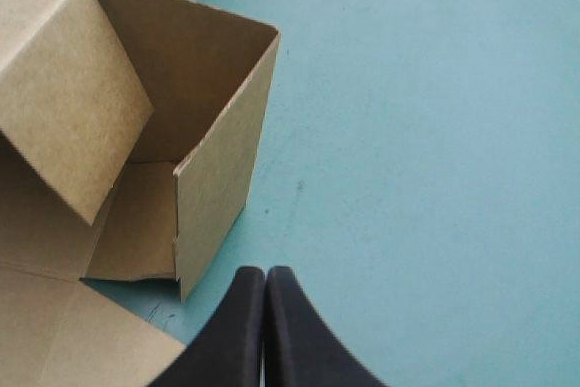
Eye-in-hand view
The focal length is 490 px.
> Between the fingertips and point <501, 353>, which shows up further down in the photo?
point <501, 353>
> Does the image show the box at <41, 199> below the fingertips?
no
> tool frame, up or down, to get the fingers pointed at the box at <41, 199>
down
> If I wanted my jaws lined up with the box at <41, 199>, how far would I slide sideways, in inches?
left 6.8in
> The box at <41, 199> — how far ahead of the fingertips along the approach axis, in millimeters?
approx. 253mm
